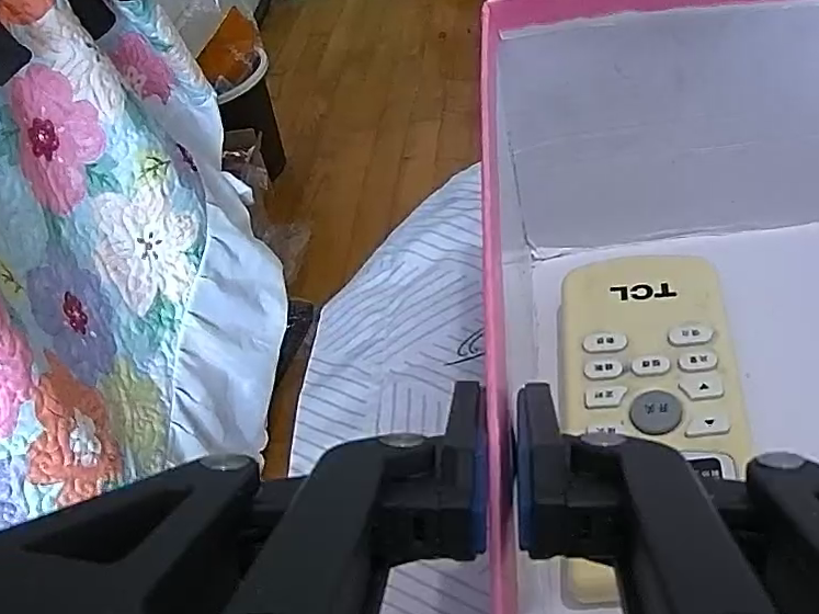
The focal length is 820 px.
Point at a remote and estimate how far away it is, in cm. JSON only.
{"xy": [650, 366], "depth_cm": 24.8}
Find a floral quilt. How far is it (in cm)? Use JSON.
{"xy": [42, 287], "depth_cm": 78.3}
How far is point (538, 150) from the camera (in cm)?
28.9
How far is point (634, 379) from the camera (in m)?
0.247
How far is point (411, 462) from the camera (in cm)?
10.2
